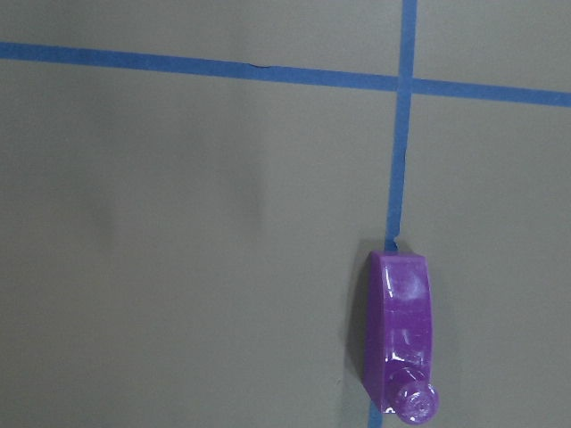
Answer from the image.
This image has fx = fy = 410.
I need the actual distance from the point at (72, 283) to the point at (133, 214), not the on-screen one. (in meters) Roughly 0.059 meters in a straight line.
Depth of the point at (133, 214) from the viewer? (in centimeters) Somewhere near 26.7 centimeters.
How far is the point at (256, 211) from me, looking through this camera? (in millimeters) 275 millimeters.
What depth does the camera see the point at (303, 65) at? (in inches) About 10.6 inches from the camera.
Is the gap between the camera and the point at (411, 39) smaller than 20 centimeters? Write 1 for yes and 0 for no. 0
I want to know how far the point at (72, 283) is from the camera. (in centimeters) It's roughly 26.7 centimeters from the lens.
